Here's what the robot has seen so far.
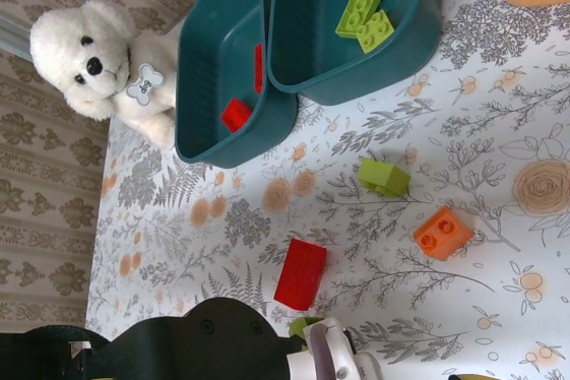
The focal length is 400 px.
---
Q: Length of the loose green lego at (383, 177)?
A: 1.7 inches.
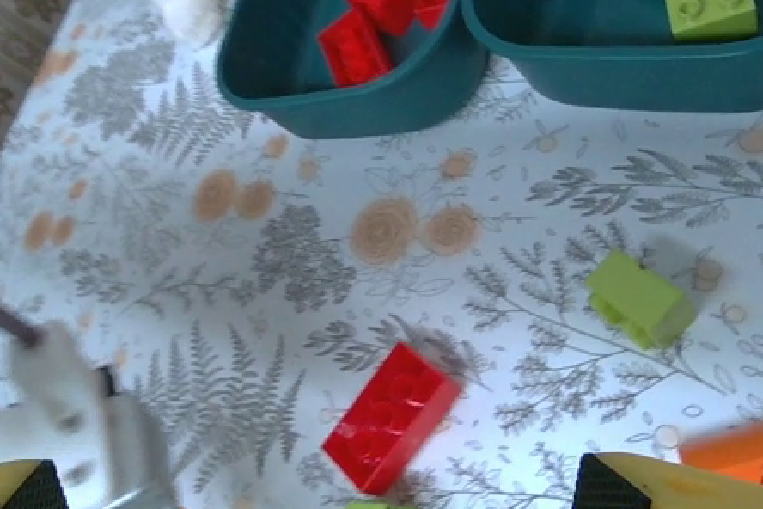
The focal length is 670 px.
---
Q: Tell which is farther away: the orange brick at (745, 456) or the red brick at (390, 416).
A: The red brick.
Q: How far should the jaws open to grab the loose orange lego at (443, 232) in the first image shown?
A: 1.3 inches.
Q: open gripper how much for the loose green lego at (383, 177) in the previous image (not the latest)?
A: 1.1 inches.
